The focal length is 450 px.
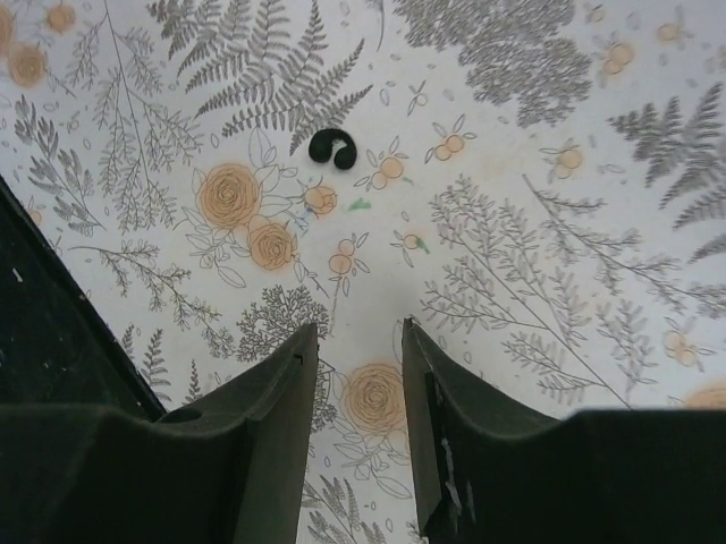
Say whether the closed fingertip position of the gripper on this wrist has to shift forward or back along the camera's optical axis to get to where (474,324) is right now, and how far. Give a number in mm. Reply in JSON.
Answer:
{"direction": "forward", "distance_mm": 89}

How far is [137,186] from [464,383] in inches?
10.16

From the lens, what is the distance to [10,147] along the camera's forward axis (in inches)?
11.66

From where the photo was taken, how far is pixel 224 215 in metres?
0.27

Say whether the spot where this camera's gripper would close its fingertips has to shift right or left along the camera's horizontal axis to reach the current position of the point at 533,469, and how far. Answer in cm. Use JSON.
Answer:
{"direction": "right", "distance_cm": 1.8}

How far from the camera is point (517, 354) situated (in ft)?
0.77

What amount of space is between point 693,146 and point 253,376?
0.24 metres

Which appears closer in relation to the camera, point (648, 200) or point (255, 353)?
point (648, 200)

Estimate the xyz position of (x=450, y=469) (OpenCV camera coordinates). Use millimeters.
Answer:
(14, 30, 69)

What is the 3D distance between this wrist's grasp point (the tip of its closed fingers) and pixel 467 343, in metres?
0.11

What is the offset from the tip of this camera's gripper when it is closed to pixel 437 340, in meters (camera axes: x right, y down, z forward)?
(0.041, 0.015, 0.092)

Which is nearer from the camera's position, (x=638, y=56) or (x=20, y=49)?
(x=638, y=56)

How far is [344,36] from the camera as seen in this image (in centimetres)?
25.7

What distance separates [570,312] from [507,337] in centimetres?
3.4

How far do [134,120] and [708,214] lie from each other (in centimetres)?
33.0

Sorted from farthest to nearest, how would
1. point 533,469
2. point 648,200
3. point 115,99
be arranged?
1. point 115,99
2. point 648,200
3. point 533,469

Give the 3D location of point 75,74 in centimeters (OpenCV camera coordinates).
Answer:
(-18.9, -13.3, 28.9)

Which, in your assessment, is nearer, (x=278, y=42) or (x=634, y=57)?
(x=634, y=57)

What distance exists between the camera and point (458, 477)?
0.06 meters

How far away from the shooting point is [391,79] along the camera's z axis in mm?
251

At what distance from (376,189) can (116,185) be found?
16.7cm

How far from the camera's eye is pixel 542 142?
0.772ft

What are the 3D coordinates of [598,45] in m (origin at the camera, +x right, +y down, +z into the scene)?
(0.124, -0.122, 0.232)

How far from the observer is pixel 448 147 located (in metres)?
0.24

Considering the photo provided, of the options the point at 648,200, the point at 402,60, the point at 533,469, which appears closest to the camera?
the point at 533,469

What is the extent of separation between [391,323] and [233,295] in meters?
0.10

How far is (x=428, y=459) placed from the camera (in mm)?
92
